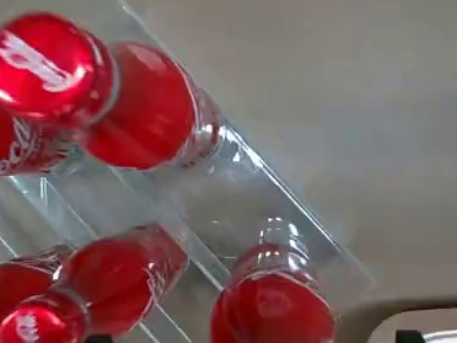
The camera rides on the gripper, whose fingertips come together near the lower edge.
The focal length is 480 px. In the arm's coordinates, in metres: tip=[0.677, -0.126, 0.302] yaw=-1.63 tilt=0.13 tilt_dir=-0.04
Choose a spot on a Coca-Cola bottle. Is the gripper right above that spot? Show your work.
Coca-Cola bottle: pixel (107, 285)
Going straight down, the gripper lands at: (259, 334)
Gap right in the image: about -0.074 m
Gap up in the image: about 0.003 m
Image right, in the arm's axes = (cos(yaw), sin(yaw)) = (cos(-1.63), sin(-1.63)) = (-0.059, -0.998)
Image up, in the arm's axes = (-sin(yaw), cos(yaw)) = (0.998, -0.059)
Move = gap right * image right + gap up * image up = -0.074 * (-0.059, -0.998) + 0.003 * (0.998, -0.059) = (0.007, 0.074) m
Goal = tip + move = (0.677, -0.126) + (0.007, 0.074) = (0.684, -0.052) m
Length of the move = sqrt(0.007^2 + 0.074^2) = 0.074 m
Lined up (within 0.02 m)? 0.074 >= 0.02, so no
